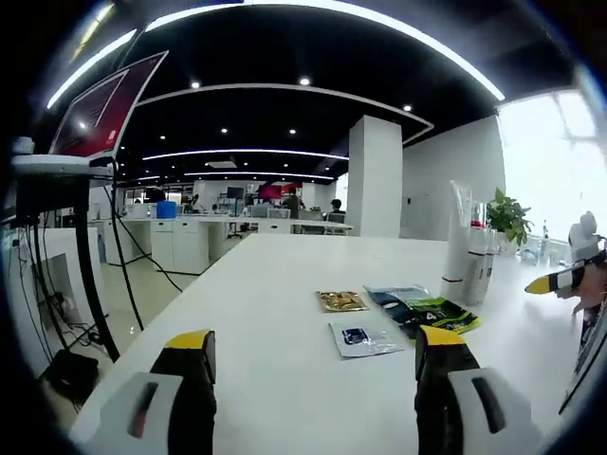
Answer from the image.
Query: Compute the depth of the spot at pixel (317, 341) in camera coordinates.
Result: 17.0 centimeters
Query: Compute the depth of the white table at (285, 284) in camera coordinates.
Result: 32.0 centimeters
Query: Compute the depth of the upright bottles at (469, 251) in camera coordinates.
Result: 23.5 centimeters
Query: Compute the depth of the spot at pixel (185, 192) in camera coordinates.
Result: 464.5 centimeters
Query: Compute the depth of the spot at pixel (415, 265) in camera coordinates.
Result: 48.0 centimeters
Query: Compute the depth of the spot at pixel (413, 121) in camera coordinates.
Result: 259.3 centimeters
